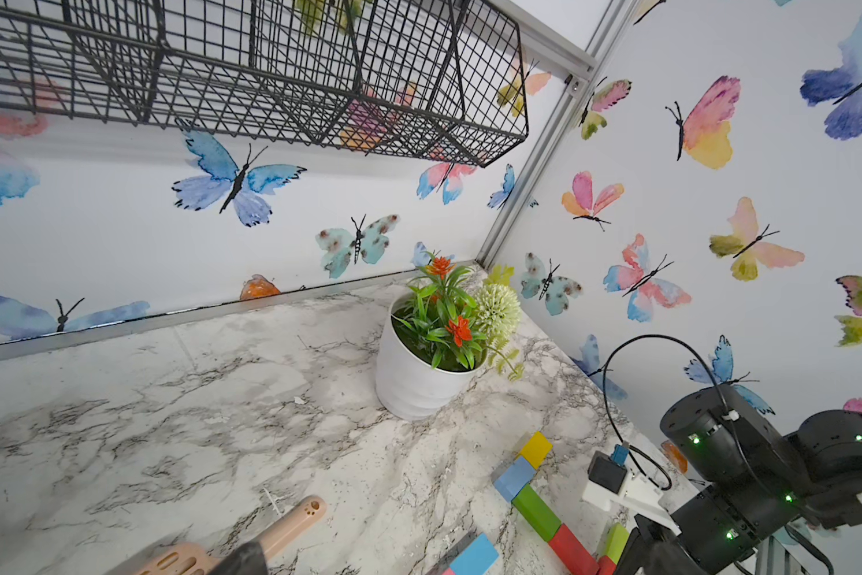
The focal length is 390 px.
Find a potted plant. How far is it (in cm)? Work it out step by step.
Position in the image: (449, 330)
Endpoints: (445, 257), (449, 400)
Size in the image = √((449 − 445)² + (400 − 257)²) = 143 px
Actual size ≈ 15.7 cm
Depth = focal length × actual size ÷ size in the image = 390 × 15.7 ÷ 143 = 42.8 cm
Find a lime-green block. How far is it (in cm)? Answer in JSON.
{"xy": [530, 506], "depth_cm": 48.0}
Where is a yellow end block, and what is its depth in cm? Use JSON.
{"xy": [534, 451], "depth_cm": 55.0}
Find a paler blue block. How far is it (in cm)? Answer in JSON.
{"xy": [476, 559], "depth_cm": 40.8}
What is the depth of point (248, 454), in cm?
39.0
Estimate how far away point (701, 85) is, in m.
0.619
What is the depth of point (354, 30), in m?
0.402
